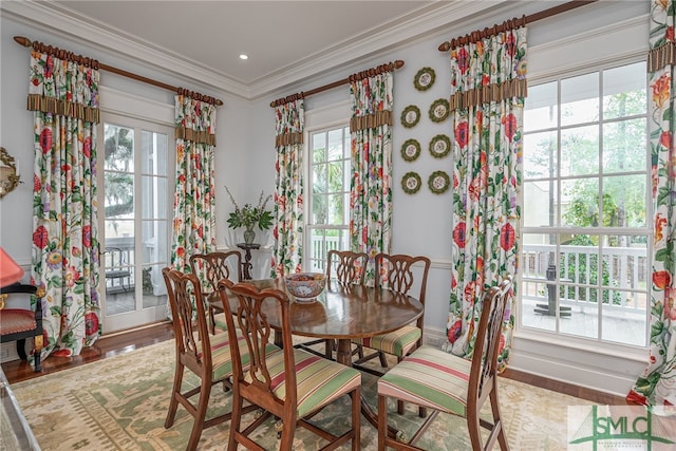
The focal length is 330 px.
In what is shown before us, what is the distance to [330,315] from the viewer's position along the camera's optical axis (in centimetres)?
192

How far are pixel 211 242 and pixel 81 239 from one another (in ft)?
4.62

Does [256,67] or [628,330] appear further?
[256,67]

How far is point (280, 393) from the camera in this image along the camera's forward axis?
5.08ft

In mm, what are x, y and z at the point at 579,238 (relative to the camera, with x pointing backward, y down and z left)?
(-2736, 104, -1983)

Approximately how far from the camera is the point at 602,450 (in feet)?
6.05

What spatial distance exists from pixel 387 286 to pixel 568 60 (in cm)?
248

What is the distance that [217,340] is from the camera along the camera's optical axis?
213cm

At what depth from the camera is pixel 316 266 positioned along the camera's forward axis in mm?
4531

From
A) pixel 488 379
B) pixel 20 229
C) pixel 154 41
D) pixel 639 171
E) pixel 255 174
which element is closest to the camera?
pixel 488 379

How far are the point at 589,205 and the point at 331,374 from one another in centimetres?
246

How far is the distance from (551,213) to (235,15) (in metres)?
3.40

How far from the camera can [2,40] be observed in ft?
9.75

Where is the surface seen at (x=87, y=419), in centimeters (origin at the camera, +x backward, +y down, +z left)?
(-214, 125, 162)

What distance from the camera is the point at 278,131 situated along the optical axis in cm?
455

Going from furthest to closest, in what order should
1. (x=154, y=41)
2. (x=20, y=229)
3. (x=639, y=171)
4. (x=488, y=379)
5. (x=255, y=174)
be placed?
(x=255, y=174)
(x=154, y=41)
(x=20, y=229)
(x=639, y=171)
(x=488, y=379)

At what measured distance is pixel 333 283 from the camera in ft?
9.40

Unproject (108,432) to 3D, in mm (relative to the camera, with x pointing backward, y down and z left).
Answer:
(-2021, 1257, 1394)

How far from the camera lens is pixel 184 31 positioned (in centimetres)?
341

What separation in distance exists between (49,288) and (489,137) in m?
4.21

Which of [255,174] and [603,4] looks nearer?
[603,4]

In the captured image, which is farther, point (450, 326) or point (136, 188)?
point (136, 188)

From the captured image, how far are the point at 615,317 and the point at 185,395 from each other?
321 centimetres
